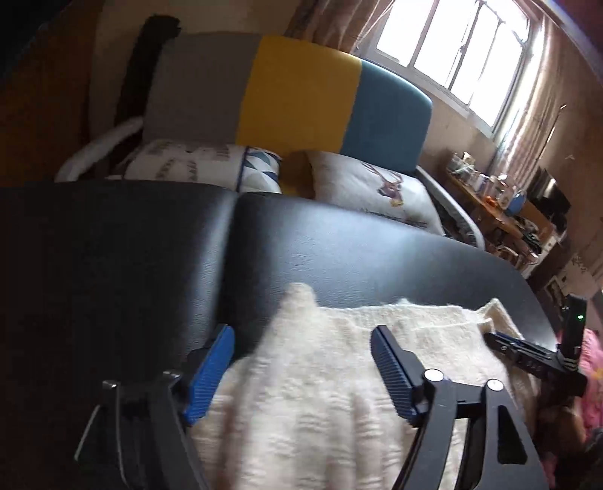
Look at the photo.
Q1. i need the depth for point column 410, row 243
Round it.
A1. Approx. 35 cm.

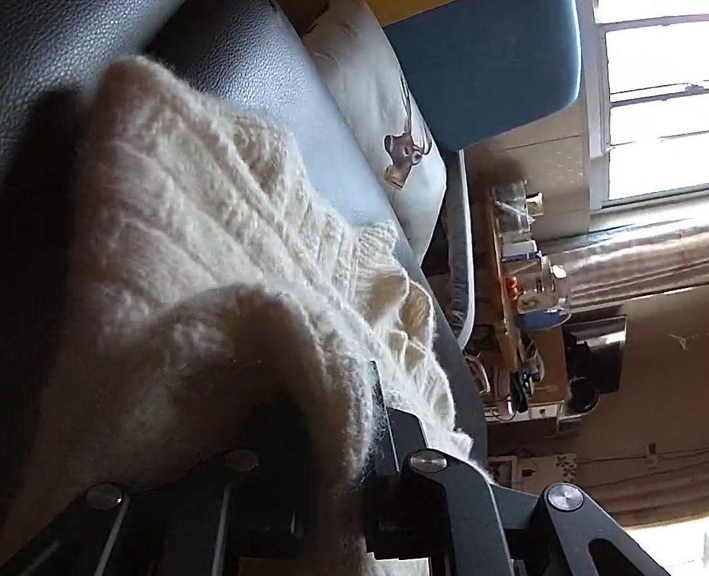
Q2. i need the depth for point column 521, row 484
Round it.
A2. Approx. 257 cm.

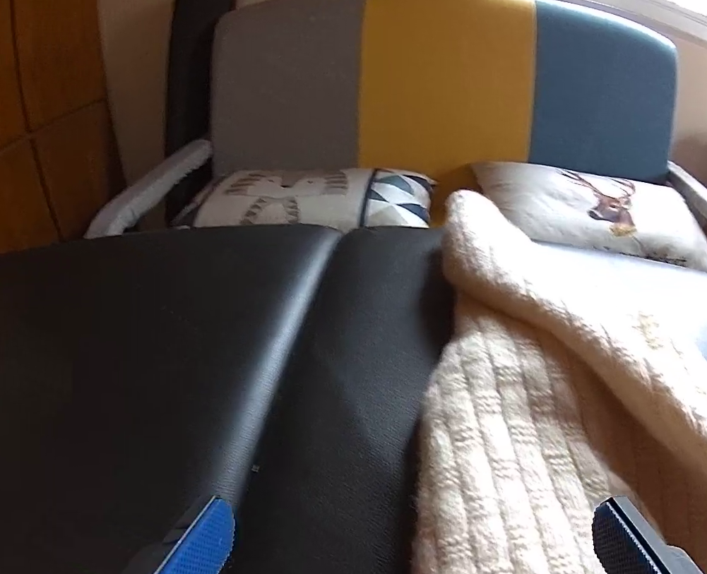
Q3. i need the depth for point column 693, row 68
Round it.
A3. Approx. 89 cm.

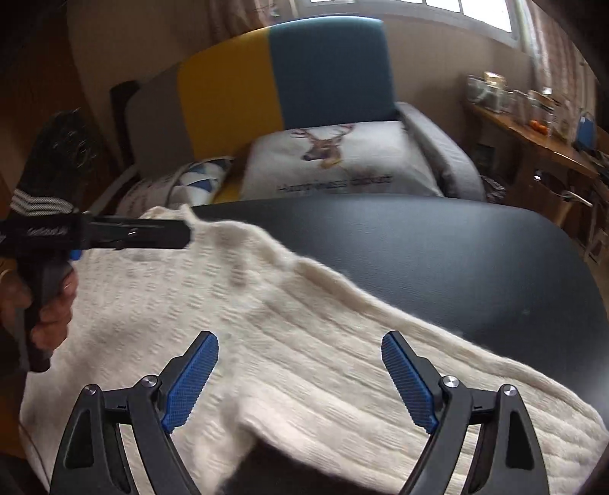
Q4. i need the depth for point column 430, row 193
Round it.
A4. Approx. 46 cm.

